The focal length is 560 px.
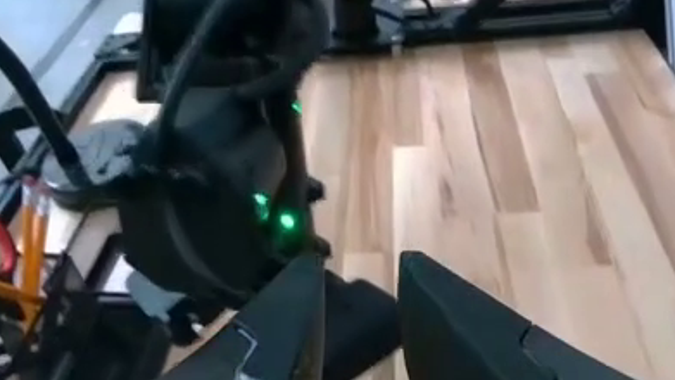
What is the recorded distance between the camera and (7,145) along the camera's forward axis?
68.3 cm

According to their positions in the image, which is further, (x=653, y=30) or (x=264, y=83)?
(x=653, y=30)

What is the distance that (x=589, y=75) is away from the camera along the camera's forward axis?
2.131ft

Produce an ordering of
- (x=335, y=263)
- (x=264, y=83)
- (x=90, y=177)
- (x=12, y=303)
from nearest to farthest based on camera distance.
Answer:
(x=264, y=83) → (x=12, y=303) → (x=335, y=263) → (x=90, y=177)

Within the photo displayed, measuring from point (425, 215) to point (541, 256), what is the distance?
10.7 centimetres

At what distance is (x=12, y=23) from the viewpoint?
3130 mm

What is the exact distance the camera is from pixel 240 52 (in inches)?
9.62

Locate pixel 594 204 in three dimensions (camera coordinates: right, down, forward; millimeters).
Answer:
(231, 13, 509)

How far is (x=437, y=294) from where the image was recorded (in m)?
0.084

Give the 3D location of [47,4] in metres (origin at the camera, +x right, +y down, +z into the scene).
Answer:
(-1.742, -1.114, 3.267)

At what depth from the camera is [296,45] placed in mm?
250

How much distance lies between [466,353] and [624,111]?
1.999 feet

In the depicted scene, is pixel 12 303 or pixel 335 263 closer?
pixel 12 303

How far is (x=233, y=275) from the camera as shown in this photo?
0.262m

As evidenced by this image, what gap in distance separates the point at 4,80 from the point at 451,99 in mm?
2752

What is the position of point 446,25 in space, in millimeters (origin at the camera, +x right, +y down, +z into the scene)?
(140, -214, 726)

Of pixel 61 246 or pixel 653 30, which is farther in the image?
pixel 653 30

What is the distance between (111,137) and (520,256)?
455 mm

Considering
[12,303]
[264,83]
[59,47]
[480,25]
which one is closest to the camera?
[264,83]

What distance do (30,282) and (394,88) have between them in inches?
17.64

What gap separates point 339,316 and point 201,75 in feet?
0.448

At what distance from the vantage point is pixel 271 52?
24.6cm

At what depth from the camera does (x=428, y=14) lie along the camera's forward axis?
75.1 centimetres
